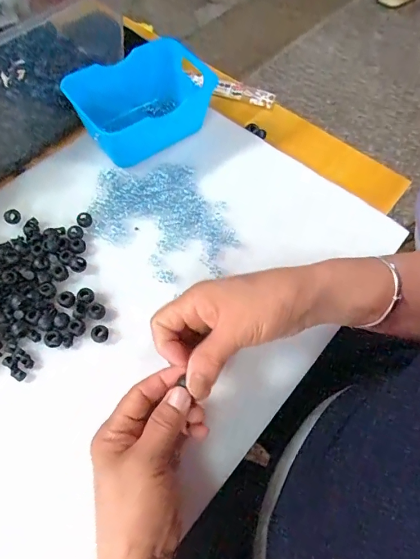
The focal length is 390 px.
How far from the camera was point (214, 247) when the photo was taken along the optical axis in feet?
1.33

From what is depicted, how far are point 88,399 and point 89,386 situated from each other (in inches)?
0.45

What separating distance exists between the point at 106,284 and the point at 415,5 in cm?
152.6

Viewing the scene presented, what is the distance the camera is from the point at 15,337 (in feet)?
1.15

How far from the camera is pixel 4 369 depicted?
1.115ft

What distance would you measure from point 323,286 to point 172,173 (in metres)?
0.24

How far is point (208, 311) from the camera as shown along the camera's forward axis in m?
0.28

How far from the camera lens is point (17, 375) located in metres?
0.34

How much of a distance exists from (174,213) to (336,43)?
3.982 ft

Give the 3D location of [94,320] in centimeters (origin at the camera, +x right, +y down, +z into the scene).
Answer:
(-10.7, 3.8, 36.2)

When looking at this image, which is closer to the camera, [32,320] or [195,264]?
[32,320]

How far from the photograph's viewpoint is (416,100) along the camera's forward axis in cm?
124.1

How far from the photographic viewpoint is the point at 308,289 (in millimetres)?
287

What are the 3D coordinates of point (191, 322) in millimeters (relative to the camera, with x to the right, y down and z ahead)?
(-14, 32, 290)

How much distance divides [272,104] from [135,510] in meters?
0.48

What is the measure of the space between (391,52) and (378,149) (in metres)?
0.40

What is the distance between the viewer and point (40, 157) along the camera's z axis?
1.507 feet

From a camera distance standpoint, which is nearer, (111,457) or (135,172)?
(111,457)

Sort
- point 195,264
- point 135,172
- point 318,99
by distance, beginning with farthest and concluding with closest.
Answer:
point 318,99
point 135,172
point 195,264

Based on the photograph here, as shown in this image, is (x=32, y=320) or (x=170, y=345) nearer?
(x=170, y=345)

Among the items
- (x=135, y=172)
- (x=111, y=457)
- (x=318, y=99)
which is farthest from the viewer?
(x=318, y=99)

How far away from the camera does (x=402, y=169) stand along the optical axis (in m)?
1.14

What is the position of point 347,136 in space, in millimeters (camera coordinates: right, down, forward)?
(430, -449, 1221)
